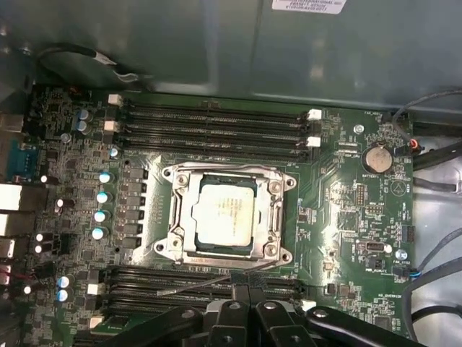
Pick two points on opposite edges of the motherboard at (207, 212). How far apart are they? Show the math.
True size ≈ 29.1 cm
Edge pixels: (37, 216), (411, 209)
Size in the image = √((411 - 37)² + (216 - 209)²) = 374 px
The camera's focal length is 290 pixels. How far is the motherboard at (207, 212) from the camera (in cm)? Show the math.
Depth = focal length × true size / size in the image = 290 × 29.1 / 374 = 22.6 cm
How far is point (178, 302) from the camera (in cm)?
20.7
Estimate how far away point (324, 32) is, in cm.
14.1
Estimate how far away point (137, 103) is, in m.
0.226
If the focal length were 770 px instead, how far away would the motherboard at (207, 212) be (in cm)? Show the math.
Depth = focal length × true size / size in the image = 770 × 29.1 / 374 = 59.9 cm
